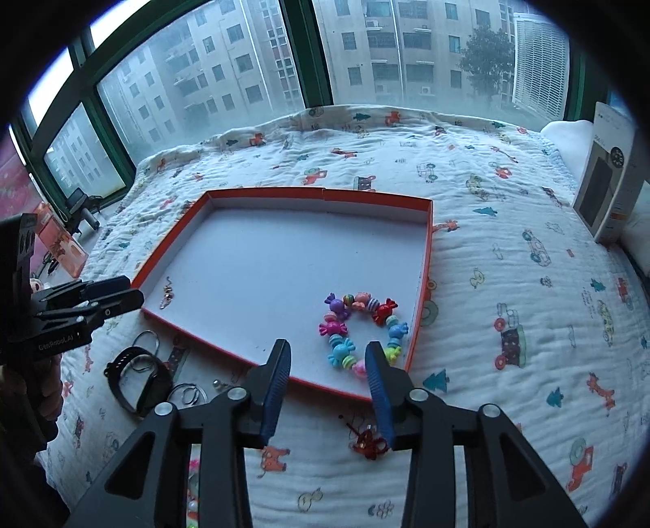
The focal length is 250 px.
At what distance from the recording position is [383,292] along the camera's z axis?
20.1cm

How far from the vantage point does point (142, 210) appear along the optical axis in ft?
1.307

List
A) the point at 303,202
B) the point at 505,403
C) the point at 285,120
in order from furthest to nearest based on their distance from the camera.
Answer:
the point at 285,120
the point at 303,202
the point at 505,403

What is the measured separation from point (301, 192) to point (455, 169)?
21.7cm

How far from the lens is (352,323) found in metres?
0.191

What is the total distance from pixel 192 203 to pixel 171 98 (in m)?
0.350

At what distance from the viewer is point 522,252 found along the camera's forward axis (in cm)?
19.8

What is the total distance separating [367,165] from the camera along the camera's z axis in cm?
32.8

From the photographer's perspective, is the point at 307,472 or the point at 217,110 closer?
the point at 307,472

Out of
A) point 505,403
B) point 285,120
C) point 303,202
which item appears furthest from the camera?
point 285,120

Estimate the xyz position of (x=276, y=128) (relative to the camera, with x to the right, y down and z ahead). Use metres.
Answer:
(-0.100, -0.306, 0.429)

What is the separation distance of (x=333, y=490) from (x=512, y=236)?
0.284m

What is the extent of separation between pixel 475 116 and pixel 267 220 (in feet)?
1.593

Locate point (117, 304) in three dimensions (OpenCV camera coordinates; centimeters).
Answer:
(-17.7, 2.0, 15.7)

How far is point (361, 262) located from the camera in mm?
225

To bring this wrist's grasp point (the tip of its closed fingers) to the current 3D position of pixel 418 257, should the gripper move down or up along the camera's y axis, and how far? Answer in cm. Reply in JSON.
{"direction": "up", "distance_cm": 5.8}

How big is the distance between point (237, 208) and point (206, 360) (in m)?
0.212

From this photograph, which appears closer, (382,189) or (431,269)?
(431,269)

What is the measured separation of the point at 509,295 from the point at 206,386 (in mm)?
270

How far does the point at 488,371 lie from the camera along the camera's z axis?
14.5cm

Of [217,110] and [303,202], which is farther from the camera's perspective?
[217,110]

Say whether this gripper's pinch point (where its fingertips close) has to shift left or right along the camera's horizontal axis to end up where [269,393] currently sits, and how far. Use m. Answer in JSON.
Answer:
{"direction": "left", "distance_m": 0.020}

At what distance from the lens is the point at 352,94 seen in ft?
1.293

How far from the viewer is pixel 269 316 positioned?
208 millimetres

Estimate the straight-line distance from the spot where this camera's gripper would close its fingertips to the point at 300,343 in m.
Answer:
0.063

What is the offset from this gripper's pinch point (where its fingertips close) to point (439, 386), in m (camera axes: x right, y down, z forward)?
(0.076, 0.036, 0.019)

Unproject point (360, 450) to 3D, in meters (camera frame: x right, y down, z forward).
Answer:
(0.022, 0.107, 0.131)
